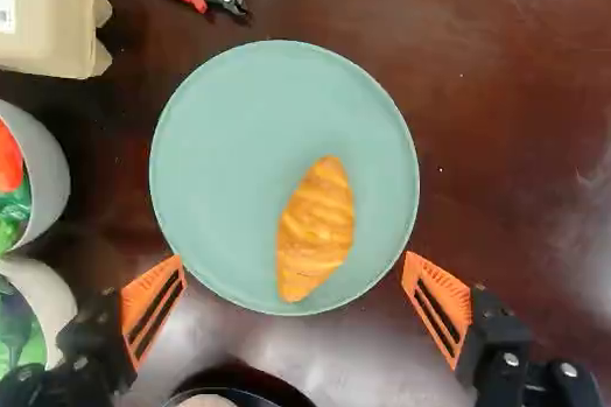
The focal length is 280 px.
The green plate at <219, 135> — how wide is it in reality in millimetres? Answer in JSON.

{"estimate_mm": 254}

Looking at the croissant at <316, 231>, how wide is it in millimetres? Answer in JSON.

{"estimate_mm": 66}

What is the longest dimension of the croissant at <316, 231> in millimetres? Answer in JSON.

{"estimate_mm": 114}

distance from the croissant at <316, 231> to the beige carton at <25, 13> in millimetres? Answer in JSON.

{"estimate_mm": 294}

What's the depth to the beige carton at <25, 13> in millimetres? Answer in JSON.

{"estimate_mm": 216}

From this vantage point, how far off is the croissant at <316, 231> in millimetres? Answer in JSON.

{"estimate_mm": 231}

